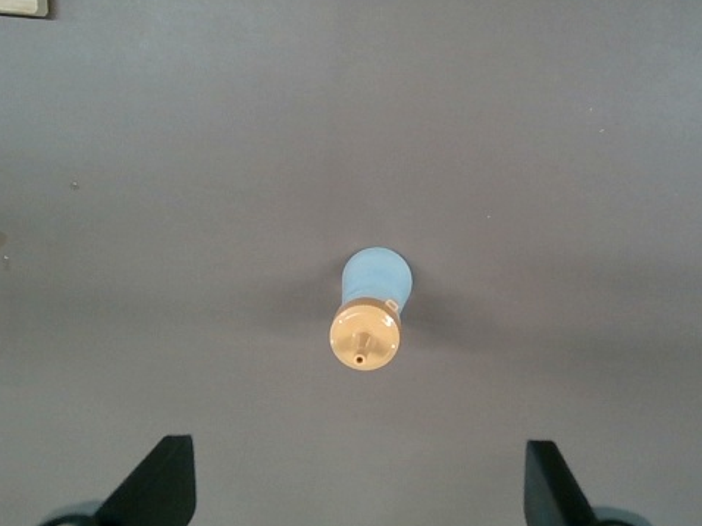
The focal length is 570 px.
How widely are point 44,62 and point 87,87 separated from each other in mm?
45

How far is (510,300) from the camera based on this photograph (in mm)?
573

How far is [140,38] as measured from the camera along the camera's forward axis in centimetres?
54.6

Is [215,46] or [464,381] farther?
[464,381]

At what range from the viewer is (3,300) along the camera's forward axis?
631mm

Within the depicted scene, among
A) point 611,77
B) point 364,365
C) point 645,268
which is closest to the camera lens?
point 364,365

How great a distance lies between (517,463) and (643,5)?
48.3 centimetres

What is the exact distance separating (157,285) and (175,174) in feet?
0.390

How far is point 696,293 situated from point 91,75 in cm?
63.6

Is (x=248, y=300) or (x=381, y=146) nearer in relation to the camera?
(x=381, y=146)

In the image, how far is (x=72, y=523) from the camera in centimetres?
12.4

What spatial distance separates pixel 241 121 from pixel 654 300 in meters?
0.451

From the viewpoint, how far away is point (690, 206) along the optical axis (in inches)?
20.84

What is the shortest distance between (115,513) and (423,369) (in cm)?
50.1

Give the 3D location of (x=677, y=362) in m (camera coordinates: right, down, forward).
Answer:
(0.344, 0.105, 0.571)

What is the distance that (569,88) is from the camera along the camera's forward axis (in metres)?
0.515

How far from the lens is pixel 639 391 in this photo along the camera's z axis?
1.913 ft

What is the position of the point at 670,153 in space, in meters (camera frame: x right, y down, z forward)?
(0.309, -0.106, 0.519)

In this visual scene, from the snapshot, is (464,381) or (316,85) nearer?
(316,85)

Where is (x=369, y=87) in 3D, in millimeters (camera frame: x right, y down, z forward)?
(18, -166, 534)

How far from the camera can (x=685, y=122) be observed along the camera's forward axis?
51.0cm

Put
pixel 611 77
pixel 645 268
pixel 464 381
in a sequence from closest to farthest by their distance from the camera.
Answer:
pixel 611 77 → pixel 645 268 → pixel 464 381

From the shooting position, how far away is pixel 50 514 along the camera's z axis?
27.32 inches
